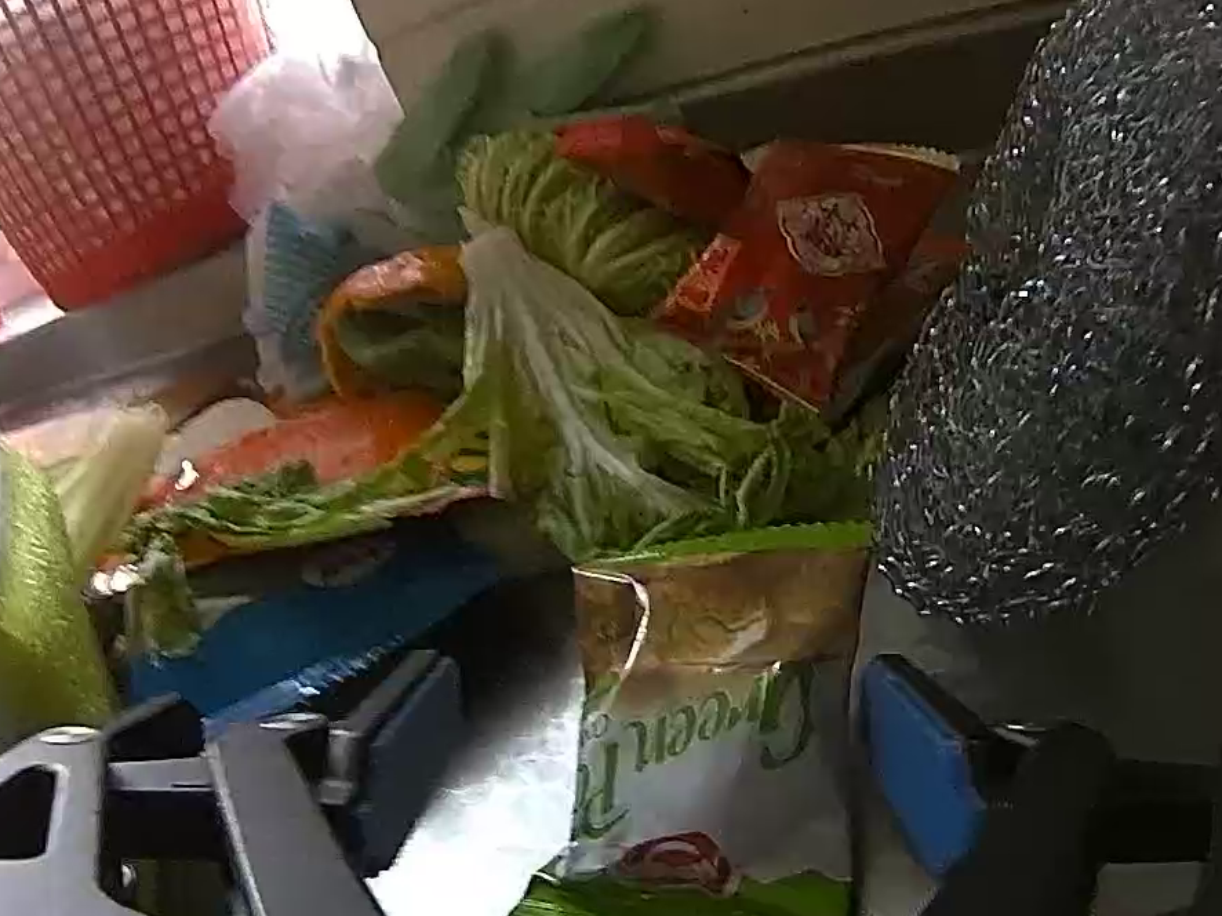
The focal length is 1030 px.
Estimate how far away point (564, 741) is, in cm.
17.3
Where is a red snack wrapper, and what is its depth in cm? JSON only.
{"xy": [824, 226], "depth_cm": 22.2}
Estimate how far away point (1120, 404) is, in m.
0.128
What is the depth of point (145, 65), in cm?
41.6
